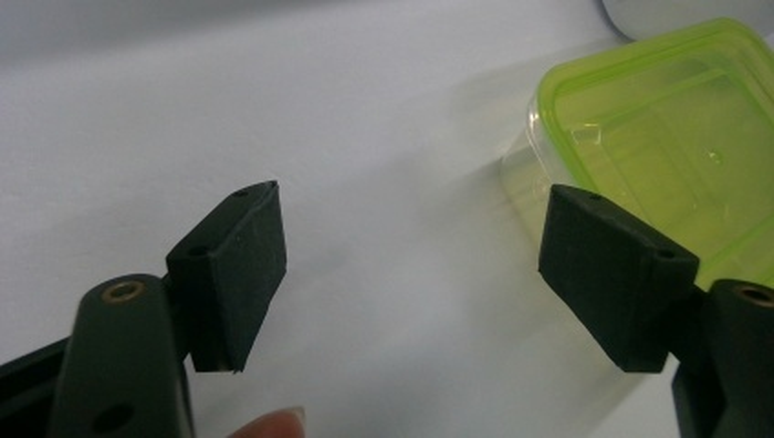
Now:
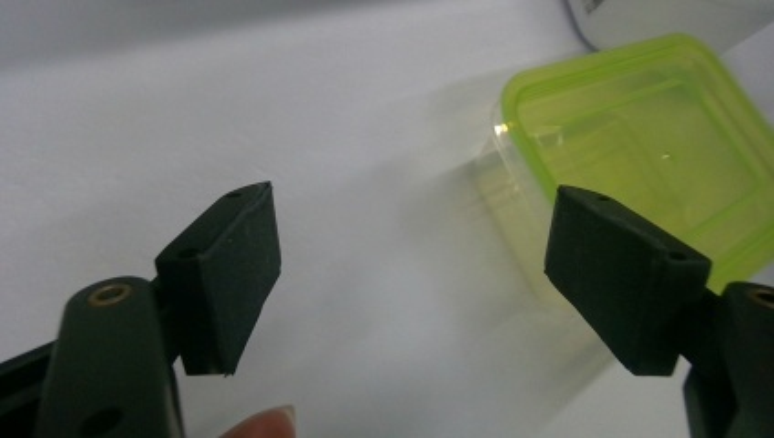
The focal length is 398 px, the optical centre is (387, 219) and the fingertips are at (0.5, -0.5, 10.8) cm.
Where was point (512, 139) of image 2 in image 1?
[545, 135]
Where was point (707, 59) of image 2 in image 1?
[753, 45]
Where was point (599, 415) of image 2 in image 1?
[632, 434]
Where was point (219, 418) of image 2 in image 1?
[228, 418]
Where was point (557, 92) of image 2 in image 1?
[596, 86]
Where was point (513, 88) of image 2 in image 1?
[550, 82]
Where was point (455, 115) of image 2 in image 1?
[480, 110]
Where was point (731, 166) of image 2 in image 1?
out of view
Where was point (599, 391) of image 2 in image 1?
[632, 408]
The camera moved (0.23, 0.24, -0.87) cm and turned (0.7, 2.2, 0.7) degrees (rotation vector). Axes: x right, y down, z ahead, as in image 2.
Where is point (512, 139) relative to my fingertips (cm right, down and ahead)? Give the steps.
Match in image 1: (545, 135)
Lens distortion: small
Corrected for the turn = (545, 135) rotated by (-0.7, -2.2, -0.7) degrees = (526, 139)
Parallax in x = 526 − 512 = 14 px
Pixels from centre = 526 − 387 = 139 px
Depth = (focal length × move right − pixels from centre × move ahead) ÷ parallax = (398 × 0.23 − 139 × (-0.87)) ÷ 14 = (91.54 − (-120.93)) ÷ 14 = 212.47 ÷ 14 = 15.2 cm
Right of the camera = (x − centre x) × depth ÷ focal length = (512 − 387) × 15.2 ÷ 398 = 4.8 cm
Down from the camera = (y − centre y) × depth ÷ focal length = (139 − 219) × 15.2 ÷ 398 = -3.1 cm
From the fingertips = (right, down, depth) − fingertips = (4.8, -3.1, 15.2) − (0.5, -0.5, 10.8) = (4.3, -2.6, 4.4) cm
Between the fingers? no
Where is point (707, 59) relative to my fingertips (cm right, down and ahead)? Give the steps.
Match in image 1: (753, 45)
Lens distortion: small, but there's too little parallax to triangulate reliably
Estimated depth ≈ 19.8 cm
Right of the camera ≈ 16.1 cm
Down from the camera ≈ -8.1 cm
From the fingertips = (right, down, depth) − fingertips = (16.1, -8.1, 19.8) − (0.5, -0.5, 10.8) = (15.6, -7.6, 9.0) cm
Between the fingers? no
